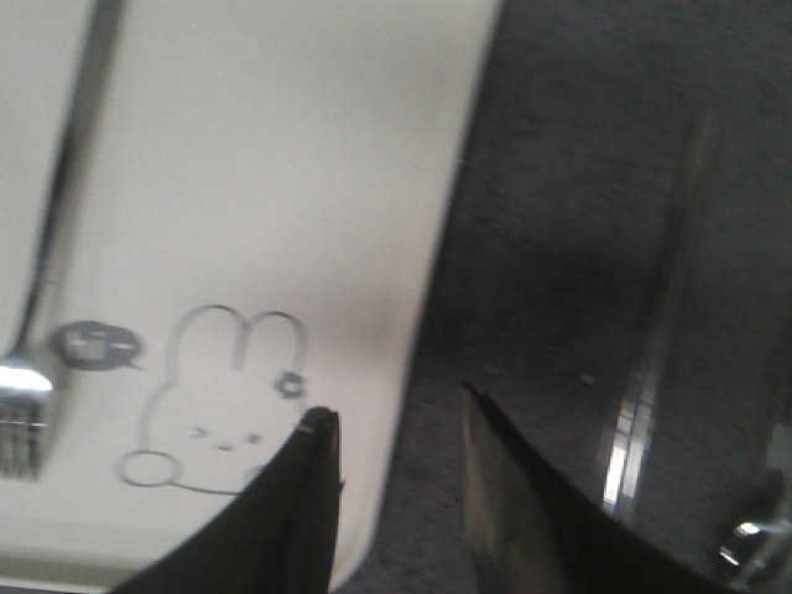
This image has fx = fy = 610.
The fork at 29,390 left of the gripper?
Yes
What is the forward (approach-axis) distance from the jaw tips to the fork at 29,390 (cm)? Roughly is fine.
~9 centimeters
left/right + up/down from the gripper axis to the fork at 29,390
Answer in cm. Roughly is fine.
13 centimeters to the left, 4 centimeters down
